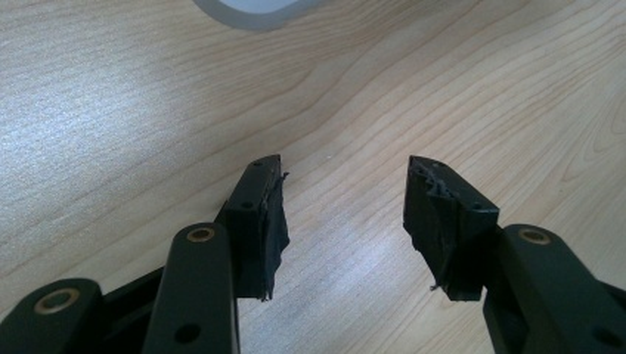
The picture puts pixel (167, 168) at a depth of 10.7 centimetres.
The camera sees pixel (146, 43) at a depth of 10.5 centimetres.
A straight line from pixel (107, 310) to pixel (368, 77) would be 12.5 centimetres long.
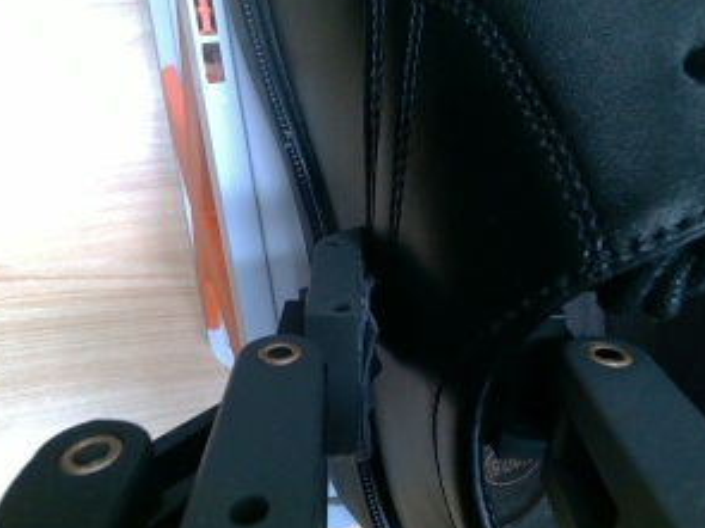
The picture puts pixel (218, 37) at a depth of 13.2 centimetres.
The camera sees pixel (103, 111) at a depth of 27.7 centimetres.
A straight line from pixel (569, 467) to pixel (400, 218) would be 4.5 centimetres long.
